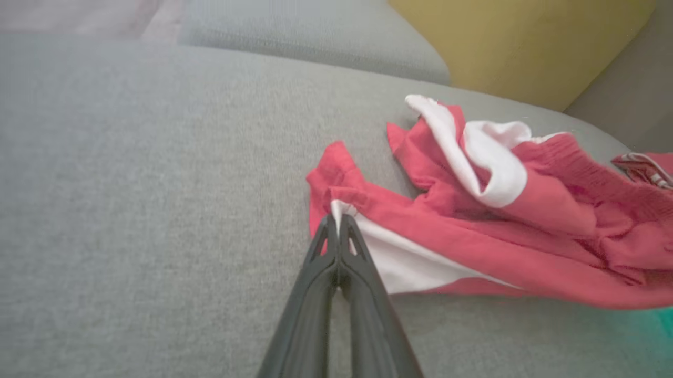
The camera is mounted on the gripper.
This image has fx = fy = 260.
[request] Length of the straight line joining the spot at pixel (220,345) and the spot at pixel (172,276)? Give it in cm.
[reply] 4 centimetres
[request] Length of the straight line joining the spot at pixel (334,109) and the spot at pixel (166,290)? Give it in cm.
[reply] 18 centimetres
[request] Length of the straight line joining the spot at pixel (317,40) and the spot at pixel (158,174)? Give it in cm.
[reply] 41 centimetres
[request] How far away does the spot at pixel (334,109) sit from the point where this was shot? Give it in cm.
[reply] 23 centimetres
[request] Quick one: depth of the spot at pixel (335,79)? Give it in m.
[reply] 0.28 metres
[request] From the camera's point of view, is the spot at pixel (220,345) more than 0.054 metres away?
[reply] Yes
